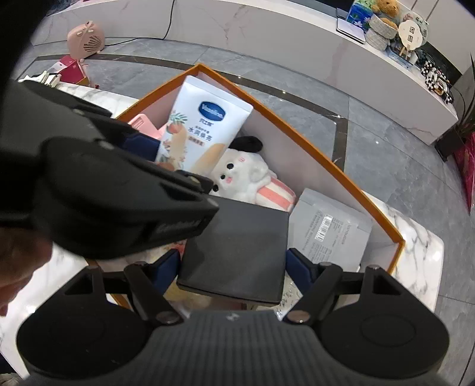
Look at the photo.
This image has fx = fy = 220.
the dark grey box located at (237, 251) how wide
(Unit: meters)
approx. 0.058 m

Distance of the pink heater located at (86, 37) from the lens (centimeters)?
approx. 80.0 cm

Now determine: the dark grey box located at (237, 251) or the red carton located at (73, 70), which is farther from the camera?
the red carton

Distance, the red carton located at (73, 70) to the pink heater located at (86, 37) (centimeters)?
approx. 62.4 cm

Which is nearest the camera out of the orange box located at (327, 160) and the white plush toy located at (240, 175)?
the orange box

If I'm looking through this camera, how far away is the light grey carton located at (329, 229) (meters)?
approx. 0.193 m

